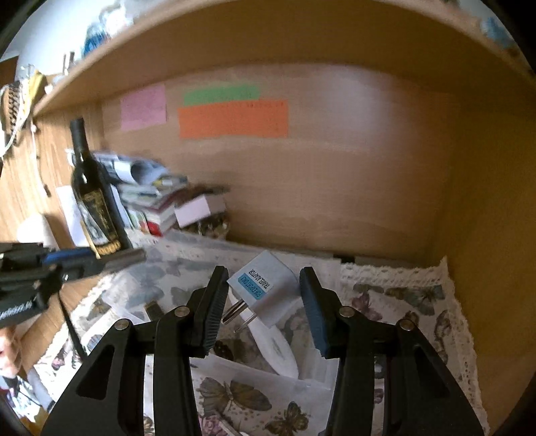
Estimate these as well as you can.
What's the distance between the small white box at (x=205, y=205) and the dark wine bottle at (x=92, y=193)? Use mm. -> about 198 mm
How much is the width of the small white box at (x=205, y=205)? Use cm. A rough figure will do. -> about 4 cm
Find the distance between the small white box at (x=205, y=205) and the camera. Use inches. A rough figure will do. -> about 13 in
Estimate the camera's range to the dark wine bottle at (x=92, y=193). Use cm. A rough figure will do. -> about 24 cm
